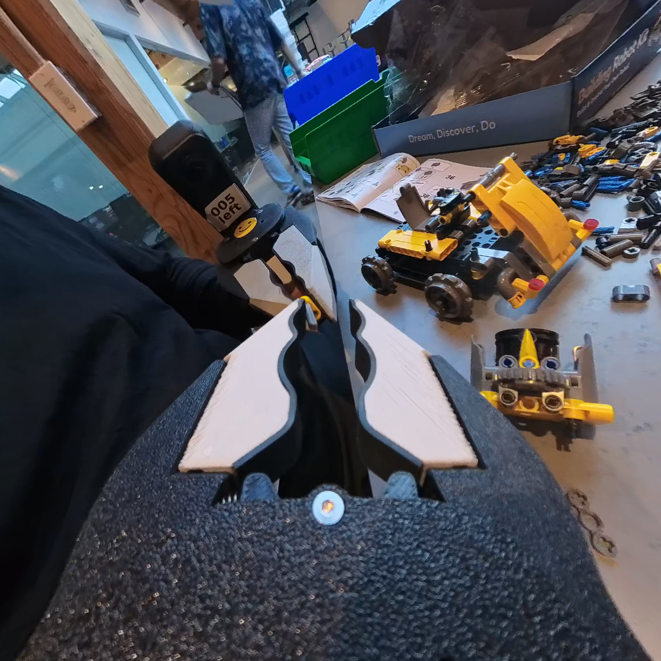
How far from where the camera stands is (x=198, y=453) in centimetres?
6.5

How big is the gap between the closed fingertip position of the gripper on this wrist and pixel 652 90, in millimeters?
422

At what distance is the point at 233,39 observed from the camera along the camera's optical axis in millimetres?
1914

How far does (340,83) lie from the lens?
0.803 meters

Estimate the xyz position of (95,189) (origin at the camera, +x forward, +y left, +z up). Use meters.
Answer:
(3.179, 2.689, 1.620)

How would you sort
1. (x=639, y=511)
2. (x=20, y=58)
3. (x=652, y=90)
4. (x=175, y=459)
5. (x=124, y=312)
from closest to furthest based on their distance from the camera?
(x=175, y=459) < (x=639, y=511) < (x=124, y=312) < (x=652, y=90) < (x=20, y=58)

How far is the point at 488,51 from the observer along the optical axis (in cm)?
37.5

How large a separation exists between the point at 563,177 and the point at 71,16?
3.662 feet

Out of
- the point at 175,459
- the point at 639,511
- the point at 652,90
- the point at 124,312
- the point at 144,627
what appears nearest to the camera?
the point at 144,627

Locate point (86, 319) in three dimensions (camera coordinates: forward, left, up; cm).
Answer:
(20.7, 18.2, 0.8)

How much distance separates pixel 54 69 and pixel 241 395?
103.8 cm

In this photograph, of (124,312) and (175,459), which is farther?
(124,312)

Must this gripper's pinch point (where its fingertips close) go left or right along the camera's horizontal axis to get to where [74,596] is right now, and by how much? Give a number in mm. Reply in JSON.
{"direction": "left", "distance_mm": 40}

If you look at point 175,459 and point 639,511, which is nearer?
point 175,459

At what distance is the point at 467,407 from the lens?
3.04 inches

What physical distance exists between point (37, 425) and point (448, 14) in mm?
636

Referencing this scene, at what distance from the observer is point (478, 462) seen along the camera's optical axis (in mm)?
64

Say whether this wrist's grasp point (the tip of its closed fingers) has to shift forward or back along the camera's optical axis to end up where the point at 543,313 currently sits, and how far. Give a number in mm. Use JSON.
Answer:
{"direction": "forward", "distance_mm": 37}

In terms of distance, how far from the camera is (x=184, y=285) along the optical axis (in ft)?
1.235

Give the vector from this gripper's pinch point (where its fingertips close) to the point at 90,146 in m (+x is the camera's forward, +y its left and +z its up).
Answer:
(0.629, 0.676, 0.506)

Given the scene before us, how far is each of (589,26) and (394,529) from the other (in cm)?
52.1

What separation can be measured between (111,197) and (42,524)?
4310 mm

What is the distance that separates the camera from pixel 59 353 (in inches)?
7.05

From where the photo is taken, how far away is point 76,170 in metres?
3.043

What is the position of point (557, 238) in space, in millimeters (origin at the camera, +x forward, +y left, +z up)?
(176, -144, 59)

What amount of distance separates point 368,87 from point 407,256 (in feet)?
2.225

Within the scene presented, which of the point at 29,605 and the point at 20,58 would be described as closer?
the point at 29,605
